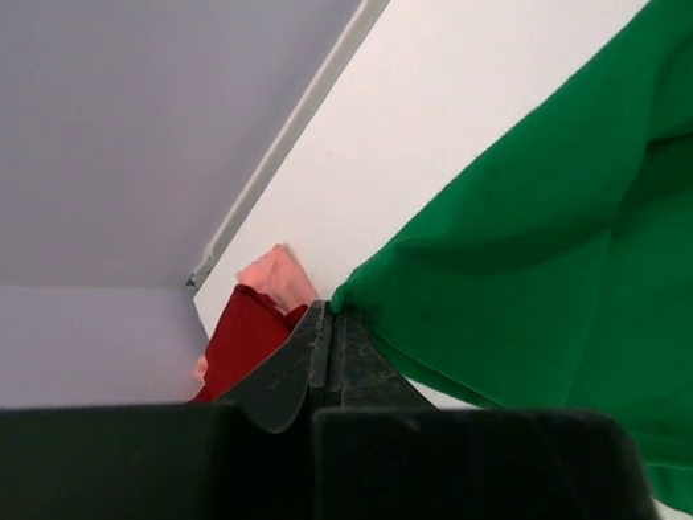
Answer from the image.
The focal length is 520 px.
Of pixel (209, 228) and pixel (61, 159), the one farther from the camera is pixel (209, 228).
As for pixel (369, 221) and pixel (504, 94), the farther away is pixel (369, 221).
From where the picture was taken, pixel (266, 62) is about 530 mm away.
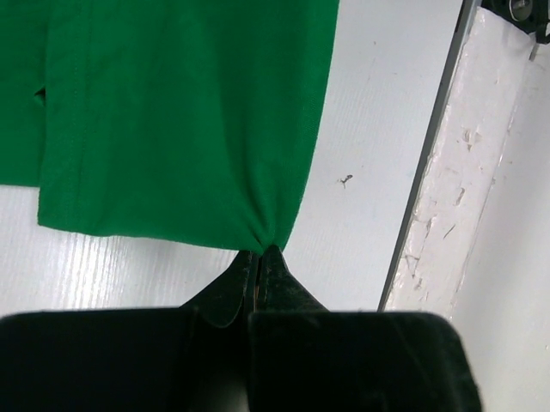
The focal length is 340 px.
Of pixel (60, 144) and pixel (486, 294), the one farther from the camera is pixel (486, 294).
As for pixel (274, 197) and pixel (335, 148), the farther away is pixel (335, 148).
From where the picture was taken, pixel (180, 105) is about 208 mm away.
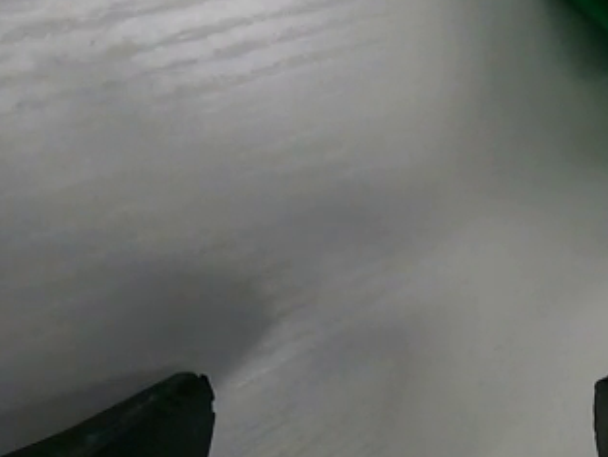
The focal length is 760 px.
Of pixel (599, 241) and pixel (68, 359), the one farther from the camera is pixel (599, 241).
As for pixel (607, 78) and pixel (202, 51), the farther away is pixel (607, 78).
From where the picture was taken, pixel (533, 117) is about 213 mm away.
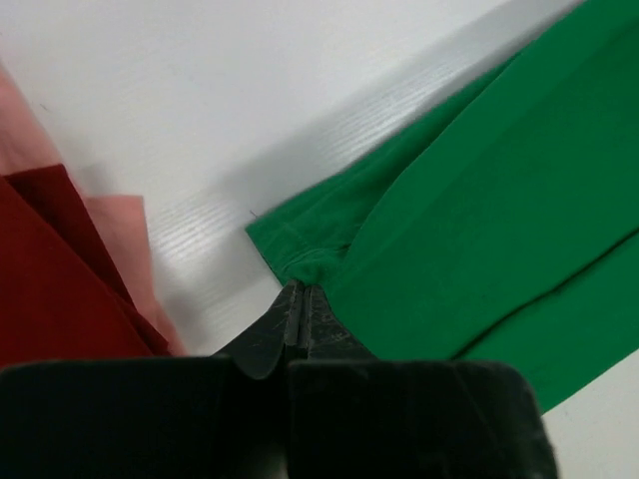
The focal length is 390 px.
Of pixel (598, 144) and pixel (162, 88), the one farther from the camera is pixel (598, 144).
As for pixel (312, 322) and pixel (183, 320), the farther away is pixel (183, 320).
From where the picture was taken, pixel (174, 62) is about 237 mm away.
